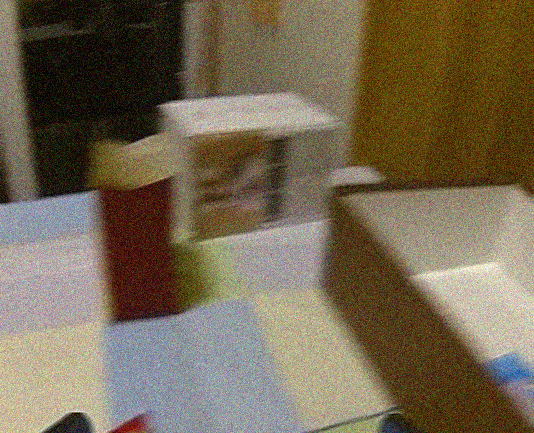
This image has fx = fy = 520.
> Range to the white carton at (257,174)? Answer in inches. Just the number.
23.3
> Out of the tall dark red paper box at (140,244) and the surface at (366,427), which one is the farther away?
tall dark red paper box at (140,244)
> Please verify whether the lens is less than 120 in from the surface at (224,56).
Yes
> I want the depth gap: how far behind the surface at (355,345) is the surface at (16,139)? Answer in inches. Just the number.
43.5
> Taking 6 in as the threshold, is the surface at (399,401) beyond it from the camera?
Yes
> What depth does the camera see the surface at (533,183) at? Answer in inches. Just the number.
40.1
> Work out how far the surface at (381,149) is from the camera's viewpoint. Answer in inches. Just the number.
33.0
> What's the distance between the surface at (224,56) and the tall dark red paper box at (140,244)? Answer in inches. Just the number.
42.3
